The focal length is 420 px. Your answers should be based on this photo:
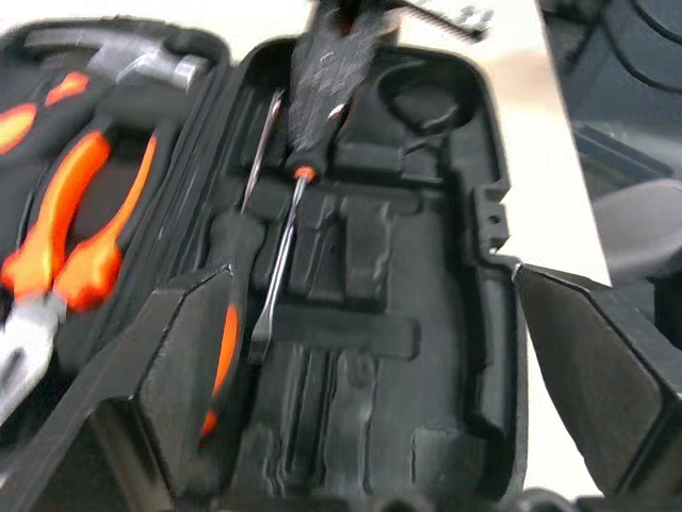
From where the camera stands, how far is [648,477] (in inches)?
2.42

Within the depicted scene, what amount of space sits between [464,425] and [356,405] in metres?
0.041

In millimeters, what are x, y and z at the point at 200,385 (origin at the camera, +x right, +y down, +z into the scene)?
(-27, 24, 80)

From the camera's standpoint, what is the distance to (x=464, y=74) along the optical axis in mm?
237

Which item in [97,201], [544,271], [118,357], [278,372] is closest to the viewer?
[118,357]

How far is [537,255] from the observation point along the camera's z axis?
0.637ft

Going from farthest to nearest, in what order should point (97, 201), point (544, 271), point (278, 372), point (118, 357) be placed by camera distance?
point (97, 201)
point (278, 372)
point (544, 271)
point (118, 357)

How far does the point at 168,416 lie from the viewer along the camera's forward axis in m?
0.066

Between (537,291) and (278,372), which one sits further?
(278,372)

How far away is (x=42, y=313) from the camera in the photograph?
0.499 feet

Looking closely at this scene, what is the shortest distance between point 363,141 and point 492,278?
3.60 inches

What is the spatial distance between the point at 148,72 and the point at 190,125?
6.0 centimetres

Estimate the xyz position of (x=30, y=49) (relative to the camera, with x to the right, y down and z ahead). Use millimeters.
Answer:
(-177, -119, 236)

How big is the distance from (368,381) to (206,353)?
0.078m

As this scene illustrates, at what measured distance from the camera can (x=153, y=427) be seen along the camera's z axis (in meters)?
0.062

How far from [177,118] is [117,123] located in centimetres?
3.2

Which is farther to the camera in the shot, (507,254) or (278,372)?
(507,254)

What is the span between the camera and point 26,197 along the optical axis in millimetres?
181

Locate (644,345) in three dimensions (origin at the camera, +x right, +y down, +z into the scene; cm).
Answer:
(4.7, 1.3, 6.4)

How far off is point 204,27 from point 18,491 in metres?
0.288

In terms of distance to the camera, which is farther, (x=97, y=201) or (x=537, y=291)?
(x=97, y=201)

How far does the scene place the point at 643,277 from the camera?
38.7 centimetres

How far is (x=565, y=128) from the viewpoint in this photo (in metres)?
0.242
